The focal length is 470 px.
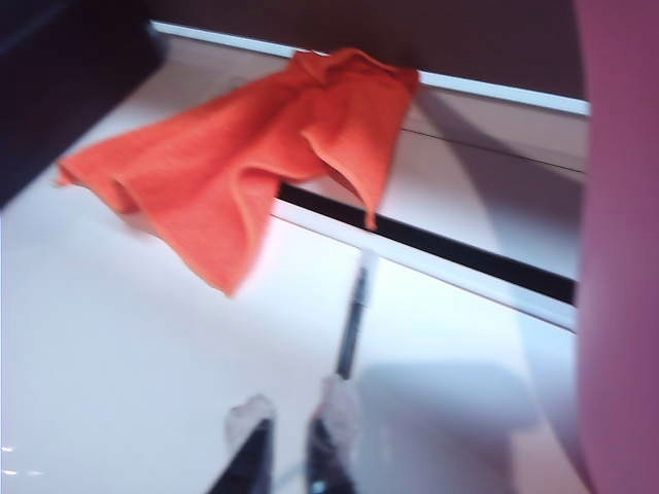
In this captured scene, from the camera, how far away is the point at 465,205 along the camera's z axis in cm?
29.5

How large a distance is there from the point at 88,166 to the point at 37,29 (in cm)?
10.7

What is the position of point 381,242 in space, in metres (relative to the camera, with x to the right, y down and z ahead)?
(0.029, -0.002, 0.292)

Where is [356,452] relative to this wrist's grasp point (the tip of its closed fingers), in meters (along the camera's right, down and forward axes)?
(0.019, 0.062, 0.129)

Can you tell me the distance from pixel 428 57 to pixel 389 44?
0.100ft

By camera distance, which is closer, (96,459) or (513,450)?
(513,450)

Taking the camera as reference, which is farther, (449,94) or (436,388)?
(449,94)

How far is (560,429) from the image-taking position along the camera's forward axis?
0.214 meters

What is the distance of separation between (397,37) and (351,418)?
254 millimetres

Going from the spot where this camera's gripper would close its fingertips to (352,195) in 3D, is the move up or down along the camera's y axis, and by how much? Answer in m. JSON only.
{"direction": "up", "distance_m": 0.071}

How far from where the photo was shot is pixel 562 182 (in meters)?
0.292

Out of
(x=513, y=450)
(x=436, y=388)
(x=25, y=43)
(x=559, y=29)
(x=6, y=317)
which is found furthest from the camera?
(x=25, y=43)

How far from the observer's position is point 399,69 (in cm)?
34.9

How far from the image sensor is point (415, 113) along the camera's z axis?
350mm

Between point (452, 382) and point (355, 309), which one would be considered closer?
point (452, 382)

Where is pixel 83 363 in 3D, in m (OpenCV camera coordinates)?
(-0.150, 0.071, 0.282)

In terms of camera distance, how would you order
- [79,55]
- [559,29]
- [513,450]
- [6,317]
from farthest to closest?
[79,55] > [6,317] > [559,29] > [513,450]

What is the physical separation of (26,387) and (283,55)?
1.058 ft

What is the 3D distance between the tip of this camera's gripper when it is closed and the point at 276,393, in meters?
0.160

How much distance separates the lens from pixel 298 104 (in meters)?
0.348

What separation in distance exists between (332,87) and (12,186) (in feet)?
0.875

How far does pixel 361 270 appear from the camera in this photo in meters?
0.283

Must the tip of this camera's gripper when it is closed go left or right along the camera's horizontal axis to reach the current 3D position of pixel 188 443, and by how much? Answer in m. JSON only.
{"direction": "left", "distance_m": 0.067}

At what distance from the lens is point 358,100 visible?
1.083 ft

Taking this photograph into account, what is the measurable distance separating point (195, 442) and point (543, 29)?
29.6cm

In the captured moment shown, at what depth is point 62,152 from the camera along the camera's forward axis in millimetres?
402

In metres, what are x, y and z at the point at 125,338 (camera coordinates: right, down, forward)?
(-0.128, 0.056, 0.286)
